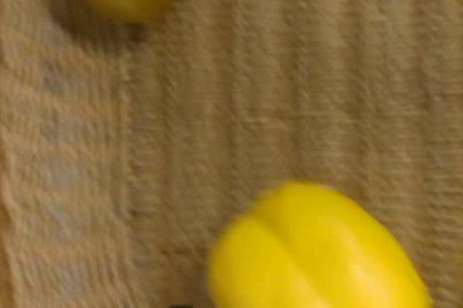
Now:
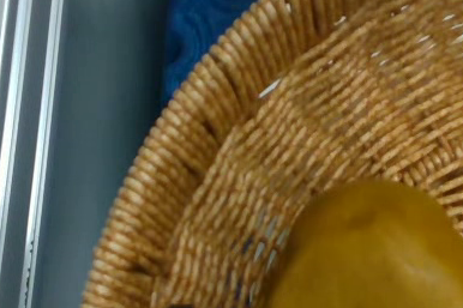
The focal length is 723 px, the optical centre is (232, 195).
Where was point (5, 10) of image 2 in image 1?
out of view
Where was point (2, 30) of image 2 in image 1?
out of view
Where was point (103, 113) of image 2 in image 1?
out of view
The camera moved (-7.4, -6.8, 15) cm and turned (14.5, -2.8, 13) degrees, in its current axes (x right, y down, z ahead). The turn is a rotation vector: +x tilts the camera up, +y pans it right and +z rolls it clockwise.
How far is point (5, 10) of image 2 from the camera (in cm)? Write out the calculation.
In image 1: out of view, so can't triangulate
Depth by eye: about 38.6 cm
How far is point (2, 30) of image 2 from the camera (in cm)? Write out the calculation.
In image 1: out of view, so can't triangulate
Depth by eye: about 38.4 cm
